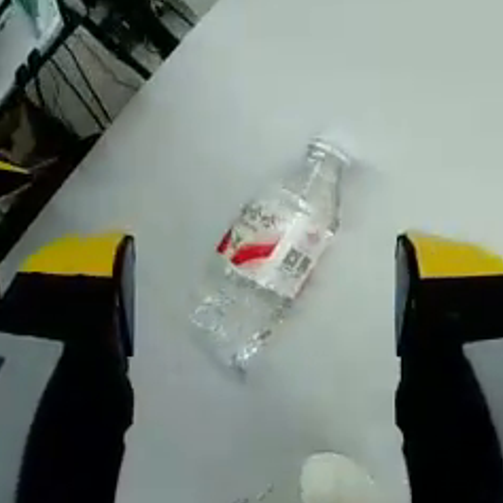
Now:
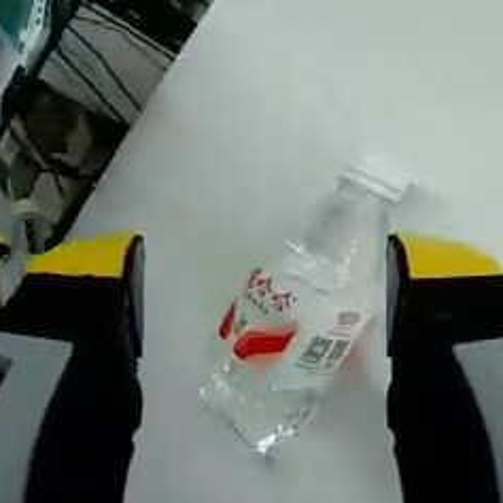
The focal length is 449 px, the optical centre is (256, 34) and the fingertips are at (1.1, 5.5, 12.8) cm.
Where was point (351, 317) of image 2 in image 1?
[314, 238]
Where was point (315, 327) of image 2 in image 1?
[291, 241]
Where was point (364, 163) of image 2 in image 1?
[326, 137]
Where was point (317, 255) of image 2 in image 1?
[293, 192]
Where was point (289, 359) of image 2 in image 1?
[272, 264]
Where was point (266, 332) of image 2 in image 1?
[256, 243]
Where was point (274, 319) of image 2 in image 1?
[263, 234]
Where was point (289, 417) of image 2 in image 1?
[266, 318]
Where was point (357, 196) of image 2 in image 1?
[322, 156]
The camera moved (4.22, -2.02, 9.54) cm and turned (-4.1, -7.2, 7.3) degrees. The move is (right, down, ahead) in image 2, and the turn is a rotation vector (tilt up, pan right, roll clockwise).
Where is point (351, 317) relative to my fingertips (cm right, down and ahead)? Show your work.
Match in image 1: (314, 238)
Lens distortion: too large to triangulate
Depth by eye ~ 16.0 cm
Right of the camera ~ 4.0 cm
Down from the camera ~ 12.0 cm
Offset = (right, down, depth) - fingertips = (4.0, 12.0, 16.0) - (1.1, 5.5, 12.8) = (2.9, 6.5, 3.2) cm
Would the fingertips close on that exact spot? no
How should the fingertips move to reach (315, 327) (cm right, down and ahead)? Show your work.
Match in image 1: (291, 241)
Lens distortion: too large to triangulate
Depth by eye ~ 15.3 cm
Right of the camera ~ 2.4 cm
Down from the camera ~ 11.9 cm
Offset = (right, down, depth) - fingertips = (2.4, 11.9, 15.3) - (1.1, 5.5, 12.8) = (1.3, 6.4, 2.5) cm
Would the fingertips close on that exact spot? no
